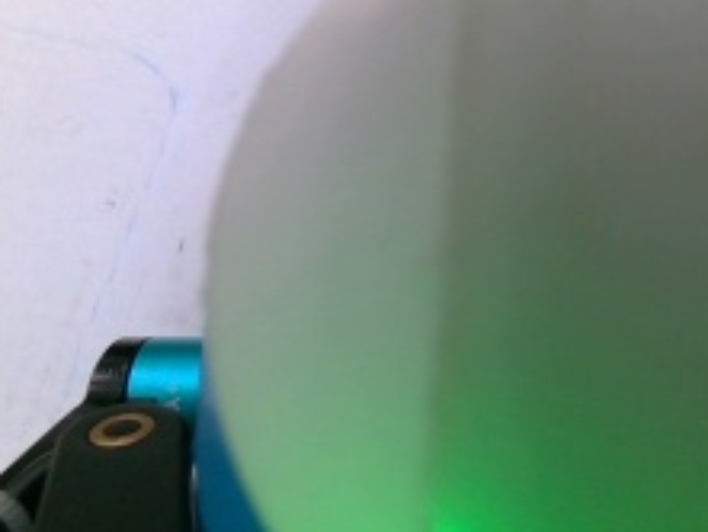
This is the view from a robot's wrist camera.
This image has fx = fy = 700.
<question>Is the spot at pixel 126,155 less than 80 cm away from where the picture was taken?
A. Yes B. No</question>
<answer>A.</answer>
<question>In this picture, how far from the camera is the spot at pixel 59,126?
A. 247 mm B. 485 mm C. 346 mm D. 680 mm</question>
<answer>C.</answer>
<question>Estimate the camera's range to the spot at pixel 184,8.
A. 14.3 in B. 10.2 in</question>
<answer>A.</answer>
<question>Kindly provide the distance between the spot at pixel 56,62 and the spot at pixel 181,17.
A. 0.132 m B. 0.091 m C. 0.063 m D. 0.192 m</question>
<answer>C.</answer>
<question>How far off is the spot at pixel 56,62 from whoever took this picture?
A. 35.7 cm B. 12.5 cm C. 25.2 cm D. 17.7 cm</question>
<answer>A.</answer>
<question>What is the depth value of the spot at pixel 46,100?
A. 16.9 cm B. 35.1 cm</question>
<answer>B.</answer>
